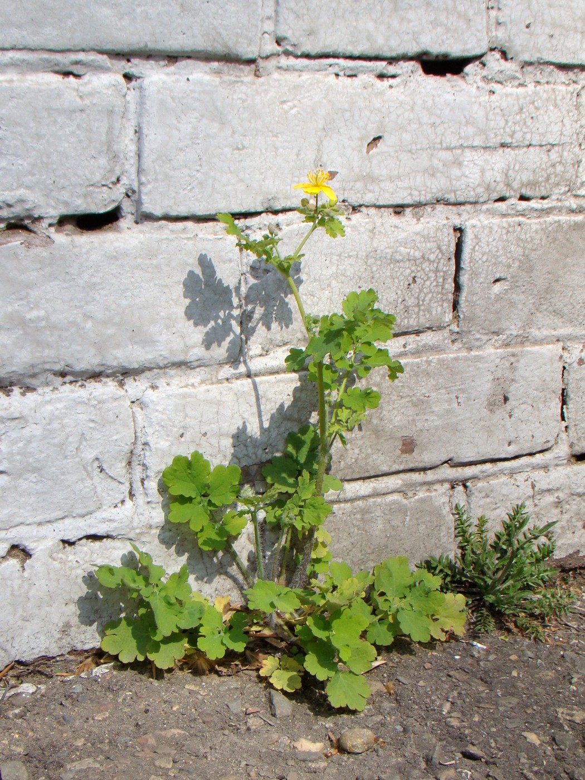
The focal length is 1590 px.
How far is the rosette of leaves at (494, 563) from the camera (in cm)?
87.2
